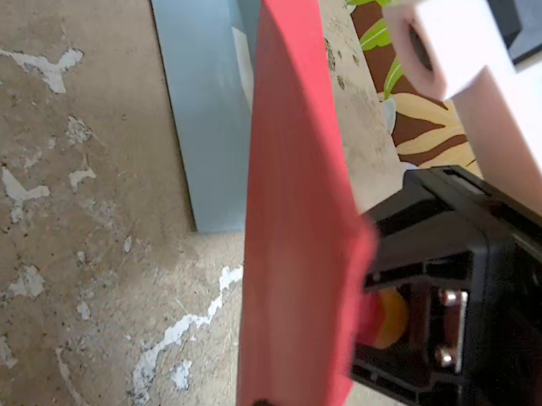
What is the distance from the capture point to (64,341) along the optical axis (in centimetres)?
20.4

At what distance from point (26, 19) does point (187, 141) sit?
0.11 meters

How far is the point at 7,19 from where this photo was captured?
21.8 cm

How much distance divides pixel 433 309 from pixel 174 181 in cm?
17.2

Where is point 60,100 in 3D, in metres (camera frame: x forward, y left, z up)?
(0.232, 0.104, 0.048)

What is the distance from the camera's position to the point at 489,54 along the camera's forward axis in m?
0.13

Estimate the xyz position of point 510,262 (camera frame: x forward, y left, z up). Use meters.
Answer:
(0.146, -0.075, -0.017)

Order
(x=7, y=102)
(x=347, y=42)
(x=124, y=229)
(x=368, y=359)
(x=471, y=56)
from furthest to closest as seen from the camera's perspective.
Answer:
(x=347, y=42)
(x=124, y=229)
(x=7, y=102)
(x=368, y=359)
(x=471, y=56)

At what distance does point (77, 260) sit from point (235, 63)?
0.21 m

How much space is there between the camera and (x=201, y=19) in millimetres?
351

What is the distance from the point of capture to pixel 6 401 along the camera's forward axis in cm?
18.1

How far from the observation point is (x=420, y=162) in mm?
750

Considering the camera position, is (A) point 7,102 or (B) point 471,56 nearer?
(B) point 471,56

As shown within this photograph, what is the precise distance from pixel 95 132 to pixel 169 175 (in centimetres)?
5.2

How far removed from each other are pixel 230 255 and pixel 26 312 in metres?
0.14

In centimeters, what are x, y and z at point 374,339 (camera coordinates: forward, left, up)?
(18.0, -3.9, -4.7)

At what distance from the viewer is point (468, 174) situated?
198 millimetres

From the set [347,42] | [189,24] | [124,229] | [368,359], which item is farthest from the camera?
[347,42]

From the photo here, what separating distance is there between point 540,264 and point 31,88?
219 mm

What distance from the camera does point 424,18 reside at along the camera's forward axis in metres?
0.13

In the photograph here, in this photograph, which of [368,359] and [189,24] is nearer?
[368,359]

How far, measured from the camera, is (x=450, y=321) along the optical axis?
0.518 ft
